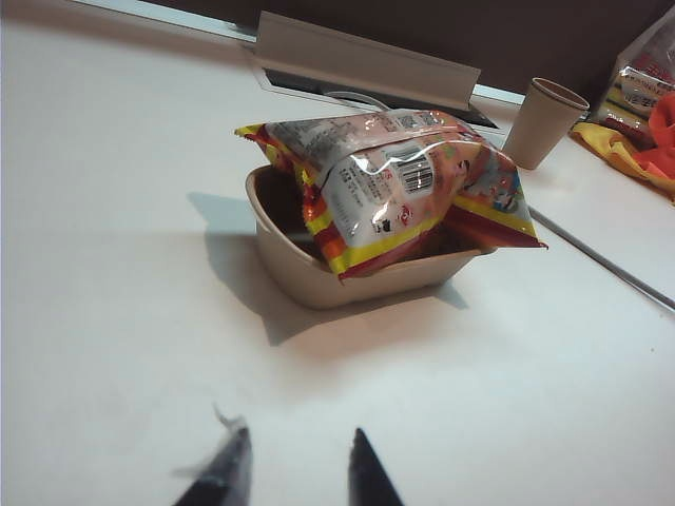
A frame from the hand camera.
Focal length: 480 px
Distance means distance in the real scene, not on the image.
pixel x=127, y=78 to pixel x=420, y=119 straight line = 12.3 inches
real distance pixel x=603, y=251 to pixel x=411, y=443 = 14.9 inches
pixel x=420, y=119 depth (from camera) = 11.8 inches
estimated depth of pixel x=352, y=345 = 11.5 inches
